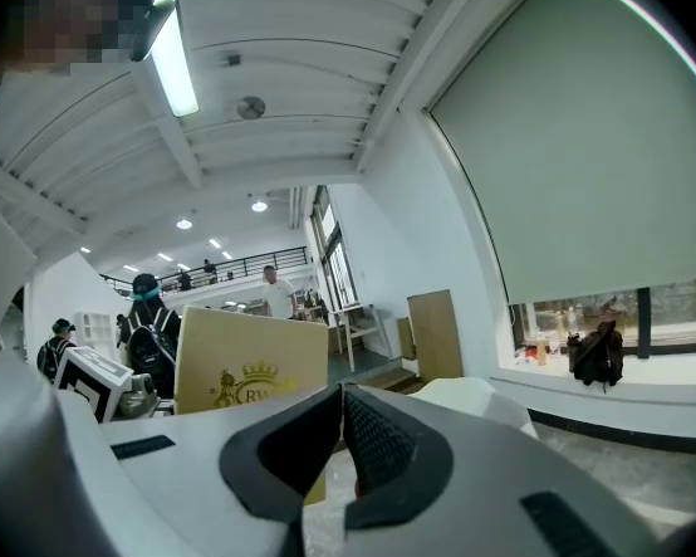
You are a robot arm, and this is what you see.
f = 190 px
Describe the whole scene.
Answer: This is a wide-angle view of a bright indoor space with white walls and a high white ceiling, seen from above a gripper with dark jaw pads. A tan box with a gold crown logo stands ahead, and several people are in the background, some wearing backpacks or headgear. On the right, a large pale blind covers most of a window, and a dark bag sits on the sill.
Which is the more distant of the spot @ (x=250, y=363) and the point at (x=348, y=206)? Reply in plain English.
Answer: The point at (x=348, y=206) lies farther out.
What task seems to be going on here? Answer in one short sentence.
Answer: A gripper seems to be moving through an indoor workspace with its jaws near a box, but the exact task isn't clear.
Estimate the distance that separates the point at (x=493, y=143) and the spot @ (x=250, y=363). Reply in plain English.
Answer: Somewhere around 1.75 m.
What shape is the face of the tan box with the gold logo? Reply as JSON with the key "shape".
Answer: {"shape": "rectangular"}
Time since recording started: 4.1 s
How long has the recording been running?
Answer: 4.1 seconds
